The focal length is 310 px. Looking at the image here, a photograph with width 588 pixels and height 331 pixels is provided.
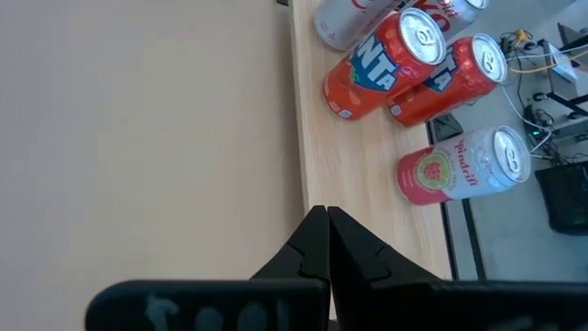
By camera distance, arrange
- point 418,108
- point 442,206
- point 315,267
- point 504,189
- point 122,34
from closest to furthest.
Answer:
point 315,267, point 504,189, point 122,34, point 418,108, point 442,206

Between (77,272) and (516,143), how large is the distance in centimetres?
40.9

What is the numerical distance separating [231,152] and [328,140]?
109mm

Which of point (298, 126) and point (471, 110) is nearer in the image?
point (298, 126)

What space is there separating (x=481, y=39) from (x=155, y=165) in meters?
0.350

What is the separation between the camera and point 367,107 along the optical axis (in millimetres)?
322

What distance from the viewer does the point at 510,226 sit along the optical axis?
1956 millimetres

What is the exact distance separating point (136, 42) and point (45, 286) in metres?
0.239

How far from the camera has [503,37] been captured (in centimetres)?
255.9

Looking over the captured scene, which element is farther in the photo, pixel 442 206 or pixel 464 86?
pixel 442 206

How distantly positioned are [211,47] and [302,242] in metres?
0.340

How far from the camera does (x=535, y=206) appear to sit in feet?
7.060

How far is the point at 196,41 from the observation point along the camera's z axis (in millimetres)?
354

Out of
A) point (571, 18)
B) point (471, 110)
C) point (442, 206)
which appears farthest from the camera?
point (571, 18)

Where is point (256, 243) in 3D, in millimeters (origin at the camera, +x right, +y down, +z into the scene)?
(-39, 83, 327)

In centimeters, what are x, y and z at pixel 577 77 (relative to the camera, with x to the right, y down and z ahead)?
(260.0, -80.5, 276.8)

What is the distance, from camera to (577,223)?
80.19 inches

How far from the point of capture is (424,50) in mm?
261

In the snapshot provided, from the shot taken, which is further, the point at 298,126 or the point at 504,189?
the point at 298,126

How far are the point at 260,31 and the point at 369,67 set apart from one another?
18.3 centimetres

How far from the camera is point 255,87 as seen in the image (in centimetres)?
37.4

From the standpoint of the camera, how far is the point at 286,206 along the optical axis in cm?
35.3

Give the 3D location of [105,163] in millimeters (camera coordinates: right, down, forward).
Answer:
(-173, -2, 282)
